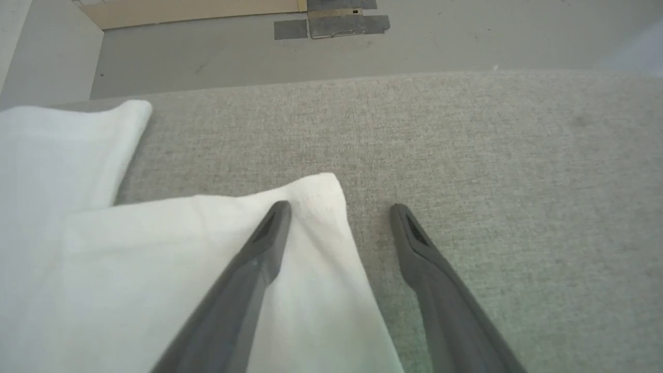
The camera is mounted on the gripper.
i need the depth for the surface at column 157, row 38 around 545 mm
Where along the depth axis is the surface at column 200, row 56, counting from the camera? around 532 mm
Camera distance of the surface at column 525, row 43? around 524 mm
